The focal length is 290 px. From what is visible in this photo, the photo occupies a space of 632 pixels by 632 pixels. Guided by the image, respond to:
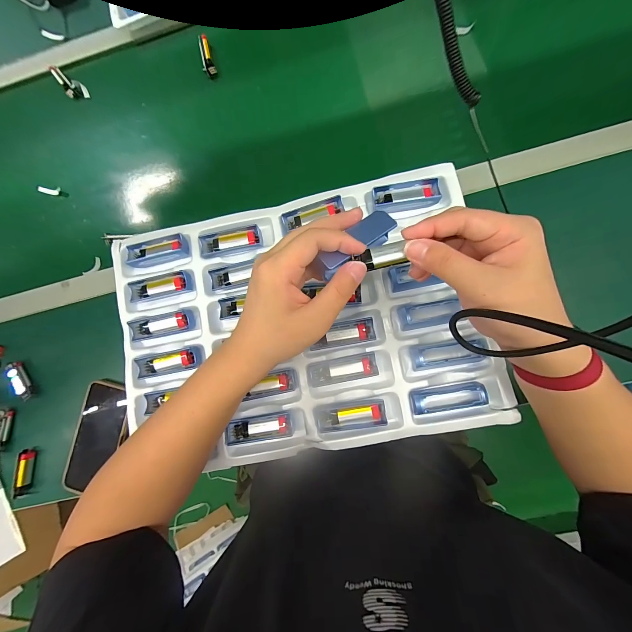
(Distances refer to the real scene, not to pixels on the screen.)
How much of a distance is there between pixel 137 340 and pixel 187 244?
0.141 meters

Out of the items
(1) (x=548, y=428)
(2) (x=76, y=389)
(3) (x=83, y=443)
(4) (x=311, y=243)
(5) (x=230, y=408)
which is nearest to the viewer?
(4) (x=311, y=243)

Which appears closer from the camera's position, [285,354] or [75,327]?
[285,354]

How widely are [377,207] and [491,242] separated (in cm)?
18.1

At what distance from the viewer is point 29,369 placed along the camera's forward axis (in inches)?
18.79

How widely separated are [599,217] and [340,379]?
0.513 metres

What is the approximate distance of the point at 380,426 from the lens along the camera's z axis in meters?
0.338

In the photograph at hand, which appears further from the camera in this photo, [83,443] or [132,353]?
[83,443]

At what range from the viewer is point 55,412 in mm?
486

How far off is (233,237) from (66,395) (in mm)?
407

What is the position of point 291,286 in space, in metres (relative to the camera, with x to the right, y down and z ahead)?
(-0.019, -0.023, 0.227)

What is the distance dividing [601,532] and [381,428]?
19.9cm

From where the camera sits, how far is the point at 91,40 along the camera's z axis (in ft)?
1.786

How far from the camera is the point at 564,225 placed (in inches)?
20.76

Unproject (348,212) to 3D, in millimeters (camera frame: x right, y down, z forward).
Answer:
(28, -88, 252)

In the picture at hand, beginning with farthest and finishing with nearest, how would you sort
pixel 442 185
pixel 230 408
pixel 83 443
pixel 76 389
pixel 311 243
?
1. pixel 76 389
2. pixel 83 443
3. pixel 442 185
4. pixel 230 408
5. pixel 311 243

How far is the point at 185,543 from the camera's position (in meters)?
1.163

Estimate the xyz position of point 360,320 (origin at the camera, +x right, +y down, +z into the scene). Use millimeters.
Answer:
(53, 6, 352)

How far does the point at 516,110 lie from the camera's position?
17.50 inches

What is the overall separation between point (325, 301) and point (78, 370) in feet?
1.664

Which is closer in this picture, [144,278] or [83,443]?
[144,278]

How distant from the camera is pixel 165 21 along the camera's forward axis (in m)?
0.555

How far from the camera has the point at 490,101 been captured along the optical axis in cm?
44.5
